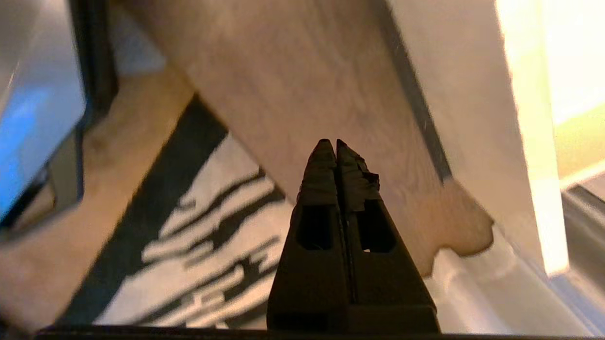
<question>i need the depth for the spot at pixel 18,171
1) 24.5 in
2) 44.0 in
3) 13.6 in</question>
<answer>3) 13.6 in</answer>
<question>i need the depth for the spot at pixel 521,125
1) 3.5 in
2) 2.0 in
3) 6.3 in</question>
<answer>3) 6.3 in</answer>
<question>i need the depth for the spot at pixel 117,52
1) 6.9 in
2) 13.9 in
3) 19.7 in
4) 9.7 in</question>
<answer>3) 19.7 in</answer>
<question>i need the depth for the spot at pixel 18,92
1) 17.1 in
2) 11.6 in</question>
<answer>2) 11.6 in</answer>
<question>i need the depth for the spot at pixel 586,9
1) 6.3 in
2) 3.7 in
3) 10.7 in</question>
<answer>3) 10.7 in</answer>
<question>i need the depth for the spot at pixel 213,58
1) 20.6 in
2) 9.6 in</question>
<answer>1) 20.6 in</answer>
